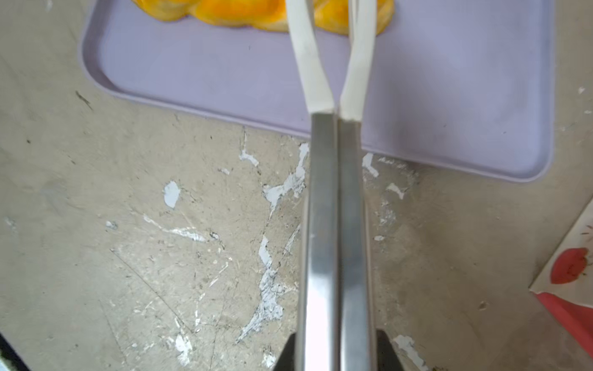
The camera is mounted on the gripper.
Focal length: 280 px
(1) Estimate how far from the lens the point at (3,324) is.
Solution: The point at (3,324) sits about 20.9cm away.
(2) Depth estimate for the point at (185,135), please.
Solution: About 23.0cm from the camera.
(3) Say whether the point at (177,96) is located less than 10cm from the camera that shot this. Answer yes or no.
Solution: No.
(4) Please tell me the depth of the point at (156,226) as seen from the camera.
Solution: That's 22.0cm.
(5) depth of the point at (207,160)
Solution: 22.7cm, roughly.
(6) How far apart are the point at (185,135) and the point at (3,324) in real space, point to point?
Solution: Straight line: 15.7cm.
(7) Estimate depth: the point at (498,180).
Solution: About 22.9cm from the camera.
